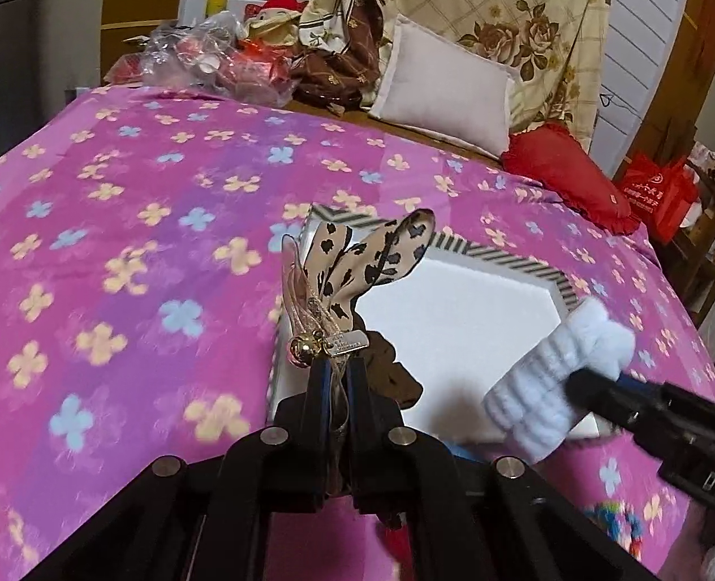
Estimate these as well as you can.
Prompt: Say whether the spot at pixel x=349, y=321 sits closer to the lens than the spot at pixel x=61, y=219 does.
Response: Yes

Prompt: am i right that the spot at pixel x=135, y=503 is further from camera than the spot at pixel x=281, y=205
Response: No

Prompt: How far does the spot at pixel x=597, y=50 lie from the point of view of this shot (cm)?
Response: ~69.4 centimeters

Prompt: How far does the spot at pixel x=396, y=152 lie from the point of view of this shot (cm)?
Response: ~59.2 centimeters

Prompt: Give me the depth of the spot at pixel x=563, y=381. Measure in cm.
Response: ~14.5 centimeters

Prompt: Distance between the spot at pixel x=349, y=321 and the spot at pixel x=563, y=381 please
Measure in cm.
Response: ~11.1 centimeters

